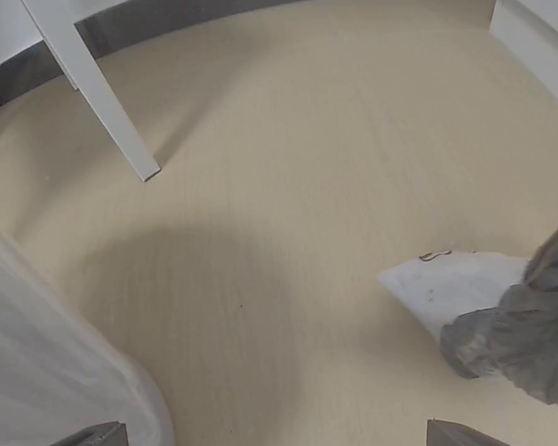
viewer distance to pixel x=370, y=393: 220 millimetres
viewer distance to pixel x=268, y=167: 361 millimetres
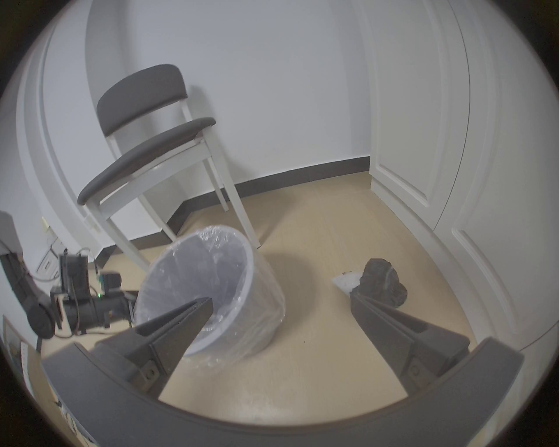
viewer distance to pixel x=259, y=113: 609 millimetres
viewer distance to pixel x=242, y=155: 735 millimetres
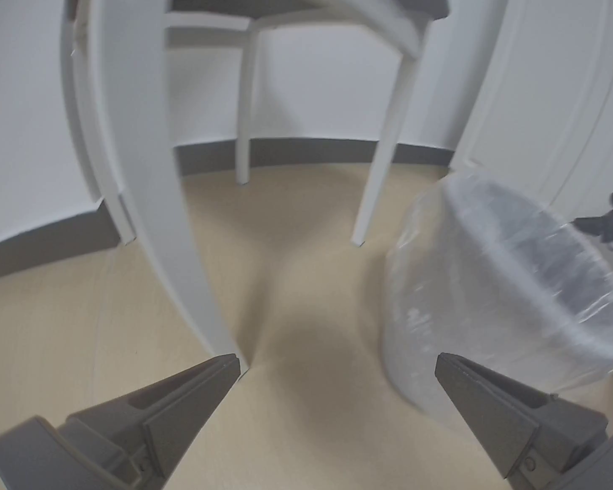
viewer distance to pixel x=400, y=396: 236 millimetres
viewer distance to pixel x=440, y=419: 206 millimetres
